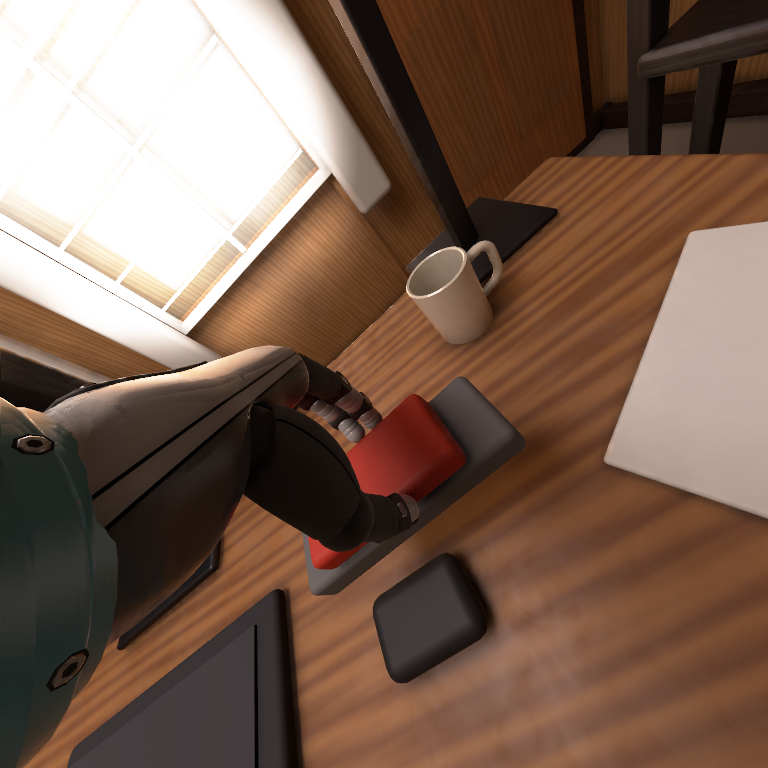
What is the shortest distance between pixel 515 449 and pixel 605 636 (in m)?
0.138

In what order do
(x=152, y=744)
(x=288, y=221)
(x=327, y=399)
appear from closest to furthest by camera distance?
(x=327, y=399), (x=152, y=744), (x=288, y=221)

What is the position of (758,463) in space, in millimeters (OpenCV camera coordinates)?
(228, 49, 171)

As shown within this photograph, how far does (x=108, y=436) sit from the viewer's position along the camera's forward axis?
0.050m

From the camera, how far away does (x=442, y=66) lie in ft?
3.674

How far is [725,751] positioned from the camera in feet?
0.455

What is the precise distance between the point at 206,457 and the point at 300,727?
36.2cm

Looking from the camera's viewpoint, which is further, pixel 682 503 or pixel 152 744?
pixel 152 744

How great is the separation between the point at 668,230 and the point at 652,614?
1.109ft

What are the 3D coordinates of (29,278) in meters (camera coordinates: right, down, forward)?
(-1.258, -0.374, 0.997)

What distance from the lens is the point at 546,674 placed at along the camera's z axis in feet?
0.608

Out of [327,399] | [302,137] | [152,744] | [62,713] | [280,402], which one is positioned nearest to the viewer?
[62,713]

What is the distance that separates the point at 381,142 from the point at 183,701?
5.664 feet

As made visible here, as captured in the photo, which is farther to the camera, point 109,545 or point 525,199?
point 525,199

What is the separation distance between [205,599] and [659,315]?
661 millimetres

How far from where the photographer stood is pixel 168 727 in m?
0.316

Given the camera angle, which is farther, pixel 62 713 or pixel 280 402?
pixel 280 402

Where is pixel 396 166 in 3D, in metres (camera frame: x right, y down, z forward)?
(0.059, -1.025, 1.323)

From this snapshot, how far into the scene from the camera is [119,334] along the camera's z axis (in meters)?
1.190

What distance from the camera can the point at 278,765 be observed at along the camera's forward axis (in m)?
0.235

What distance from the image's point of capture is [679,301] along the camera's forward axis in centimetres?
23.9

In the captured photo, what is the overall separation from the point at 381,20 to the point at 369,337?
35.8 centimetres

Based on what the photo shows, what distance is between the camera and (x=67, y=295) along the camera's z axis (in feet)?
3.474
